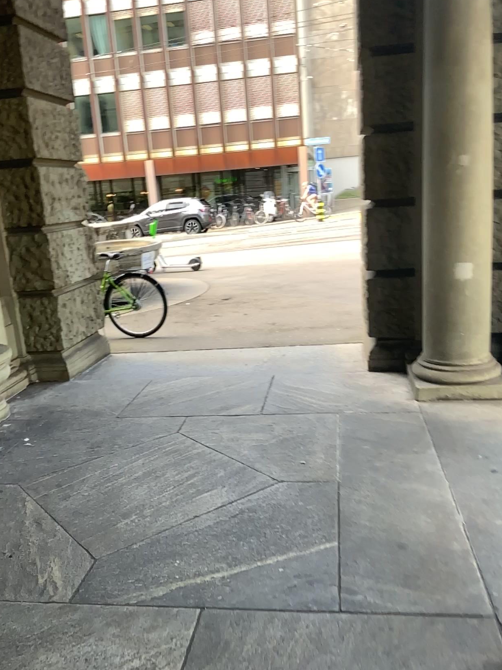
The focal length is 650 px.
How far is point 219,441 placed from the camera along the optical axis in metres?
3.75

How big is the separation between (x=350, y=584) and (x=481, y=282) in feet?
8.21

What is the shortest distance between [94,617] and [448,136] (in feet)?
10.8

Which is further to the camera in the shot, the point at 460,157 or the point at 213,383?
the point at 213,383

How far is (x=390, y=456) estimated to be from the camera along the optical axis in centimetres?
339

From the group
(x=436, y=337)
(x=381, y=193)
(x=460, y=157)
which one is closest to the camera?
(x=460, y=157)

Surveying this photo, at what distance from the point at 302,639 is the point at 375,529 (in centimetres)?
73

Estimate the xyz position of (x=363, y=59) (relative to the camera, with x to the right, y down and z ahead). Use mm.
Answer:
(773, -1899, 4533)

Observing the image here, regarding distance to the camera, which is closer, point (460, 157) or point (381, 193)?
point (460, 157)

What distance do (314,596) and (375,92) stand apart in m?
3.51

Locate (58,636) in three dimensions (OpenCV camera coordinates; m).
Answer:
(-0.65, 1.02, 2.17)

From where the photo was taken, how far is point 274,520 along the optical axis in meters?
2.83

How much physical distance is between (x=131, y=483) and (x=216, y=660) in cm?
140

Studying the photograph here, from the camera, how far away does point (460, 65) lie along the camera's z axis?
389 centimetres

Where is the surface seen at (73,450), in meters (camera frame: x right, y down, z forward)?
(-1.04, 0.67, 3.78)

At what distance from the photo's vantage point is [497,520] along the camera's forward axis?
2.70 m

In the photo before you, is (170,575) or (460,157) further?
(460,157)

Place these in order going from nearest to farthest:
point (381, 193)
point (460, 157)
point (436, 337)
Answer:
1. point (460, 157)
2. point (436, 337)
3. point (381, 193)

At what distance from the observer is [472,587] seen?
228 centimetres

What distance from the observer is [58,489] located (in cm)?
327

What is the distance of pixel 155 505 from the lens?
304cm

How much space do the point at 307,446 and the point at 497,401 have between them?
4.46 feet

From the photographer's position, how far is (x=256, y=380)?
4.91 meters
